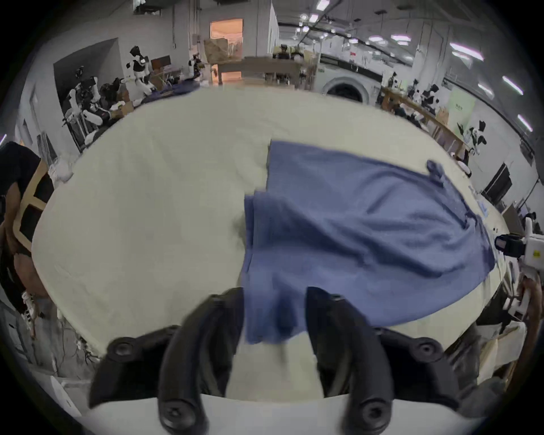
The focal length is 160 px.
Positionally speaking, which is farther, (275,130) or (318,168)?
(275,130)

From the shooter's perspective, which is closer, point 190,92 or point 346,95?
point 190,92

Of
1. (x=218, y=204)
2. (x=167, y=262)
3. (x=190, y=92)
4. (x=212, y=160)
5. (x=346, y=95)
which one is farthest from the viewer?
(x=346, y=95)

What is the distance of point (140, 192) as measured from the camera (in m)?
0.200

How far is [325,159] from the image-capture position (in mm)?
270

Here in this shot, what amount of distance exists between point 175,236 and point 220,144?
19.9cm

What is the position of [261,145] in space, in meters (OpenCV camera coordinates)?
(-0.020, -0.136, 0.285)

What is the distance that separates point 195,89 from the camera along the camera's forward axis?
2.149ft

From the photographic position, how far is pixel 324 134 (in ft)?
1.137

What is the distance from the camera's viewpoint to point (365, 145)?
0.347 metres

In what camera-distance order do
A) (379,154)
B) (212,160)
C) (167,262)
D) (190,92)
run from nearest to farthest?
(167,262) < (212,160) < (379,154) < (190,92)

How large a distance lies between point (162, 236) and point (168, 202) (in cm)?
5.4

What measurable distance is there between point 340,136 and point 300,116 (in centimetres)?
14.2

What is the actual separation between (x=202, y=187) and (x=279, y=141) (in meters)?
0.177

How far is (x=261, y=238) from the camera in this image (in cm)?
17.5

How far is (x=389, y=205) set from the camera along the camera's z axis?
7.54 inches

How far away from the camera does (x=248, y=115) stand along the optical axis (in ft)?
1.247

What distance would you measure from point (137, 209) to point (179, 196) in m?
0.073

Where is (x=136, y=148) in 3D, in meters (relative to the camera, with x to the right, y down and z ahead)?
(-0.327, -0.168, 0.275)

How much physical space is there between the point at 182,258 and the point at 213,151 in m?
0.198

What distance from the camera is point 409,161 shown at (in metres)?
0.349

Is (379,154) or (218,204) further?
(379,154)

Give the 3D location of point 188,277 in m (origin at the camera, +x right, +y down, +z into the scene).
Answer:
(-0.087, 0.061, 0.146)
